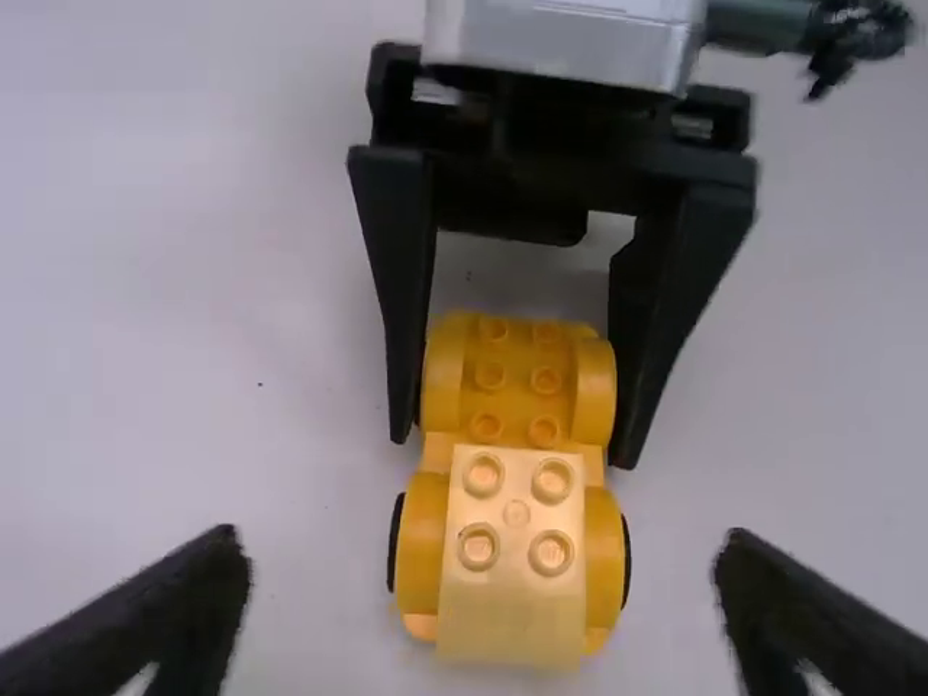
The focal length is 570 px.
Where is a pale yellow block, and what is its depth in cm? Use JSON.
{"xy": [514, 561], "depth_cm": 12.9}
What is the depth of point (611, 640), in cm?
15.5
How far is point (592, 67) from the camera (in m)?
0.09
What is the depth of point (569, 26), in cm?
8.6
